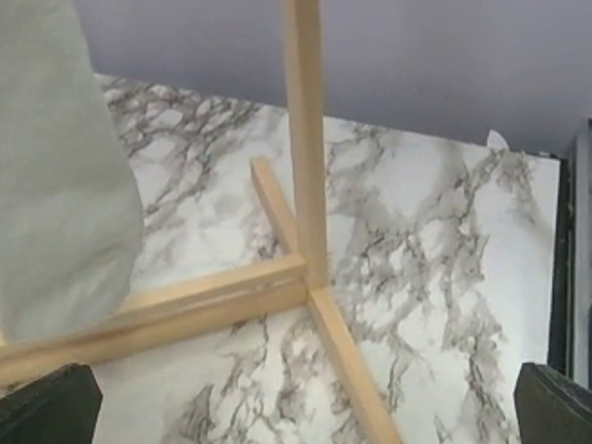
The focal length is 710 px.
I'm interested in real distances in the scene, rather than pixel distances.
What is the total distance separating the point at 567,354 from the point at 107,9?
51.0 centimetres

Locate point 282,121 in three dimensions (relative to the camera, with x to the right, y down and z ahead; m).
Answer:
(-0.011, -0.087, 0.637)

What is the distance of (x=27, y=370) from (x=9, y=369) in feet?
0.03

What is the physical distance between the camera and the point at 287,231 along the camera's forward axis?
516mm

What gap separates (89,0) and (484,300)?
1.500 ft

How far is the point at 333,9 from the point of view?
0.63 m

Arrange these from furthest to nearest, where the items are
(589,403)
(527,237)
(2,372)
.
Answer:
(527,237) > (2,372) > (589,403)

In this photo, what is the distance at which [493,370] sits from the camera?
0.45 metres

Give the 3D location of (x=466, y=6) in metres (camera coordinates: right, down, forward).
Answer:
(0.141, -0.176, 0.592)

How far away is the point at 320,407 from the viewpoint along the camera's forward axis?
430mm

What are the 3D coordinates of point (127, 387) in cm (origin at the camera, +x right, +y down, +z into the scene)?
(-10.5, 10.4, 44.2)

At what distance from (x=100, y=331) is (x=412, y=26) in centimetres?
36.6

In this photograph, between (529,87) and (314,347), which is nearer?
(314,347)

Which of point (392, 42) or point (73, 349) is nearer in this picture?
point (73, 349)

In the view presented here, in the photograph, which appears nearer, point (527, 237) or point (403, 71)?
point (527, 237)

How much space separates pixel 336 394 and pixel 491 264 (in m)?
0.16

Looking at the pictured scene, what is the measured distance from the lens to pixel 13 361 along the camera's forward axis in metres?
0.44

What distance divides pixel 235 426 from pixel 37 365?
132mm

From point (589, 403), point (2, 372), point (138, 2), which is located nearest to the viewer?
point (589, 403)

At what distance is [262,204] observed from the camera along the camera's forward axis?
55.5 centimetres

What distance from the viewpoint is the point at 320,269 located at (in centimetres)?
46.4

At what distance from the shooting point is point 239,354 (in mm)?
459

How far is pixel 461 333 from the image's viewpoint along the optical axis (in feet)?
1.55
